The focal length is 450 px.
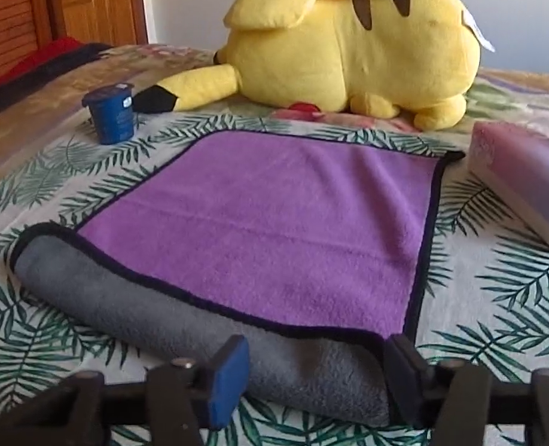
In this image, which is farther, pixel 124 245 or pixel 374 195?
pixel 374 195

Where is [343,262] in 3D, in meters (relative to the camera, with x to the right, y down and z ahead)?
(0.049, 0.028, 0.314)

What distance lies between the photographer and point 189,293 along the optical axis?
0.284 meters

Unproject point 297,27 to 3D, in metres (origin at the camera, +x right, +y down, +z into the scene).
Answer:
(0.028, -0.279, 0.588)

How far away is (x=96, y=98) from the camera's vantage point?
515 mm

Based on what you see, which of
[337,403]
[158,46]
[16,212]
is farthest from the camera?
[158,46]

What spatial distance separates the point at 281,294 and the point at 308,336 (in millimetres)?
52

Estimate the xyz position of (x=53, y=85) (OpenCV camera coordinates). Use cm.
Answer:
(-43.7, -26.9, 76.3)

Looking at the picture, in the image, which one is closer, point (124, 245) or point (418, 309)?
point (418, 309)

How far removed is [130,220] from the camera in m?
0.377

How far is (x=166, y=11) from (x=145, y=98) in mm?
1480

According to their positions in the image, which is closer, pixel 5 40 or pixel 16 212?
pixel 16 212

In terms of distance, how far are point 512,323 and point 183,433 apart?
0.839ft

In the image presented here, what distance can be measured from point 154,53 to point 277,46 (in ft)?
1.555

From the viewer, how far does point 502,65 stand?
4.514ft

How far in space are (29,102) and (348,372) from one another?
2.496 feet

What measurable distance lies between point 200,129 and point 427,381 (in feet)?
1.684

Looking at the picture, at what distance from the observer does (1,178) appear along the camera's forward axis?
1.748 ft

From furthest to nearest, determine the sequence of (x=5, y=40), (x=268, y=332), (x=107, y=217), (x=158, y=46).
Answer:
(x=158, y=46) → (x=5, y=40) → (x=107, y=217) → (x=268, y=332)

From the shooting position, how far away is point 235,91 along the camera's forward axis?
65.4cm

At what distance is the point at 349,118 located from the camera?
0.600m

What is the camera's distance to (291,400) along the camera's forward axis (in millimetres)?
214

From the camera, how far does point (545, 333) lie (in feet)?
0.798
